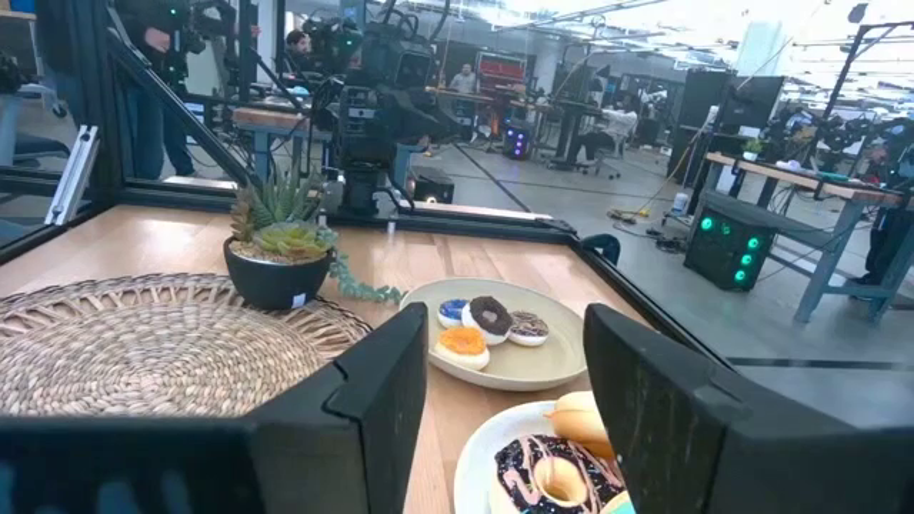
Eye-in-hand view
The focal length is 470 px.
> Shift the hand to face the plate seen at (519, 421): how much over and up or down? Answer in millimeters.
Go 36 mm right and 178 mm down.
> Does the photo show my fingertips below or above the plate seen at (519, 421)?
The fingertips appear above the plate seen at (519, 421) in the photo.
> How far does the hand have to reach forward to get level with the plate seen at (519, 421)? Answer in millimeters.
Roughly 179 mm.
